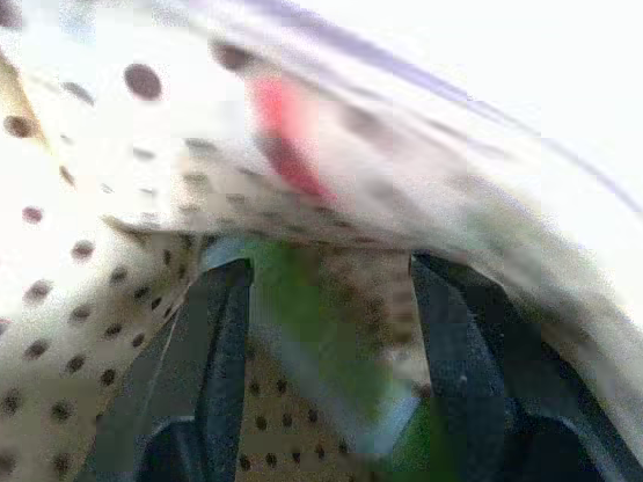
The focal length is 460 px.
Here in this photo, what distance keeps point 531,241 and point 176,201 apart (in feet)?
0.209

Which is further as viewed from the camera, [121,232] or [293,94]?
[121,232]

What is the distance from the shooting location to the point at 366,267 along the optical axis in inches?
5.04

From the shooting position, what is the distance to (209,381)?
6.3cm

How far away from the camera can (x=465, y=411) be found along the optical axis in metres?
0.075

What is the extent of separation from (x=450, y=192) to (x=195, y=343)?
4.5 centimetres

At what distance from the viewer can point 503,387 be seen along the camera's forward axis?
63 mm

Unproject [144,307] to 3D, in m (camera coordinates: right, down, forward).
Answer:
(-0.043, 0.016, 0.111)

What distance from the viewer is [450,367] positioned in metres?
0.081

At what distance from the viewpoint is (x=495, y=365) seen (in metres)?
0.066

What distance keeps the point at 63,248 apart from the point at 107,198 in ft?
0.044

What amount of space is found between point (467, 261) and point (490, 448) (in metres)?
0.031

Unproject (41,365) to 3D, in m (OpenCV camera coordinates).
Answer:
(-0.056, 0.025, 0.089)

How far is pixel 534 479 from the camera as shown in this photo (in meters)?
0.064

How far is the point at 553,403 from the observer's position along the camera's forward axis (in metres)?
0.061

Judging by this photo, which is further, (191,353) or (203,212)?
(203,212)

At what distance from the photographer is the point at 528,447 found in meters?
0.064

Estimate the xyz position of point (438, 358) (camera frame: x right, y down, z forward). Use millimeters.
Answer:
(22, 23, 88)

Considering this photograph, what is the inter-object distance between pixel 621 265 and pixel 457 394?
0.108 feet

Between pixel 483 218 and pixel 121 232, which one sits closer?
pixel 483 218
